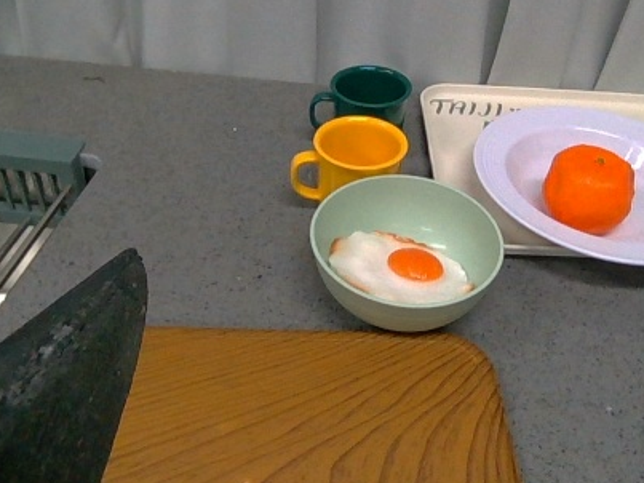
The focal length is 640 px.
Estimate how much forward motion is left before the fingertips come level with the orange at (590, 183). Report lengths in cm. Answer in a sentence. Along the gripper's pointing direction, the orange at (590, 183) lies ahead of the fingertips by 35.2 cm.
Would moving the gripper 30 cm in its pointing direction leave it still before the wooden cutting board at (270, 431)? No.
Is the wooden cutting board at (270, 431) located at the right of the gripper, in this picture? No.
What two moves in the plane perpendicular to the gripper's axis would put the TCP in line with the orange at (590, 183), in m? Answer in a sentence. In gripper coordinates, pointing the fingers straight at the orange at (590, 183) calls for a shift of 0.184 m to the right and 0.206 m down.
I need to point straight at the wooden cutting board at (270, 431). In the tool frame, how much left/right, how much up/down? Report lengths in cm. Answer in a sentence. To line the gripper up with the wooden cutting board at (270, 431) in its own frame, it should move 5.5 cm to the left and 25.0 cm down.
